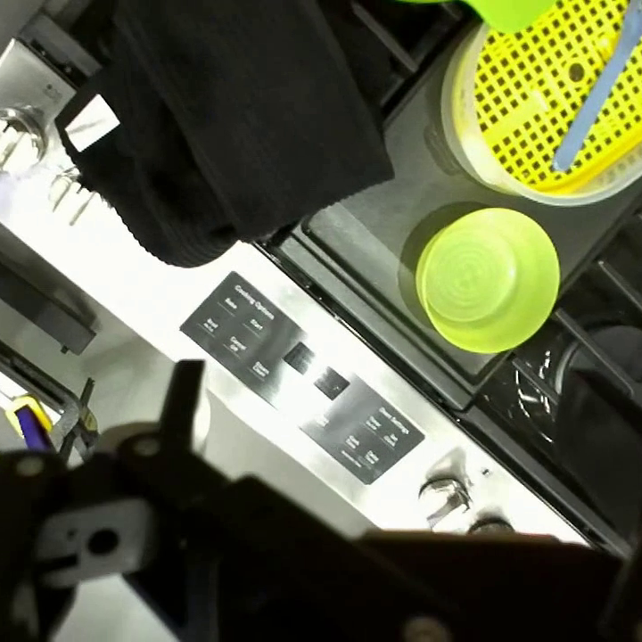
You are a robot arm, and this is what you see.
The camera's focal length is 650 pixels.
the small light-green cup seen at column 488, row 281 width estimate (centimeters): 12
